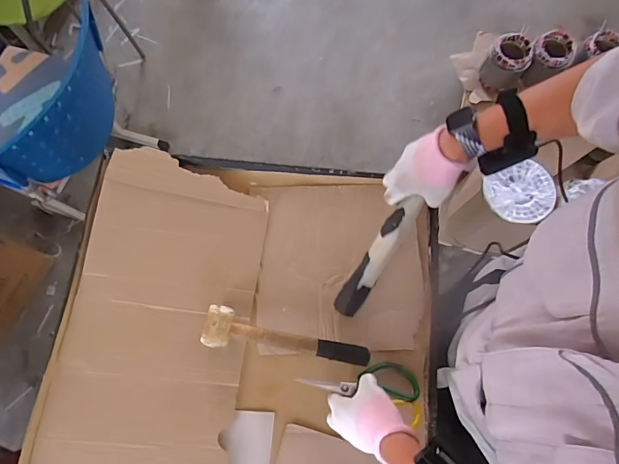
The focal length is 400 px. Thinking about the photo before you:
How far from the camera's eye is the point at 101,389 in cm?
60.9

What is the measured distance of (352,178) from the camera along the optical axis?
0.701 m

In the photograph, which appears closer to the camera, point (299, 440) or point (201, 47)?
point (299, 440)

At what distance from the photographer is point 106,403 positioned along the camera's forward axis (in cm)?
60.5

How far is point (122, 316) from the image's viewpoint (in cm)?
64.2

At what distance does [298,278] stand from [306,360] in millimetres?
132

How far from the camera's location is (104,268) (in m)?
0.655

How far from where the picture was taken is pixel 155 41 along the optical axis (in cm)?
179.4

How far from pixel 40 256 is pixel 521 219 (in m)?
1.637

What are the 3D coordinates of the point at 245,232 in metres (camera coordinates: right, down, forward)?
(-0.109, 0.001, 0.678)

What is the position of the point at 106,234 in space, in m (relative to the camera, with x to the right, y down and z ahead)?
(-0.338, 0.004, 0.659)

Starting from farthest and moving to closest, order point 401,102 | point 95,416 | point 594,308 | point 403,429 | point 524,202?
point 401,102 > point 524,202 > point 95,416 > point 403,429 > point 594,308

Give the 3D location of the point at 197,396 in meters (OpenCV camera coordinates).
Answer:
(-0.176, 0.259, 0.622)

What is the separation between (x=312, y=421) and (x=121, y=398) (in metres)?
0.297

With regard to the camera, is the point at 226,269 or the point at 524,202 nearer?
the point at 226,269

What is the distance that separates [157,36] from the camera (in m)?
1.792

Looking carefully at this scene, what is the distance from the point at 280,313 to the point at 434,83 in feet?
4.937

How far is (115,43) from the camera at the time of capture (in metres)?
1.785

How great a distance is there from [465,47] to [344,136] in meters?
0.749

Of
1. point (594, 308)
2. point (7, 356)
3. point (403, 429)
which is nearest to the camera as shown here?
point (594, 308)

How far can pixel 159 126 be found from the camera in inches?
64.81

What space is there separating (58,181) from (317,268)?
33.08 inches

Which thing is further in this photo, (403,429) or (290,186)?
(290,186)
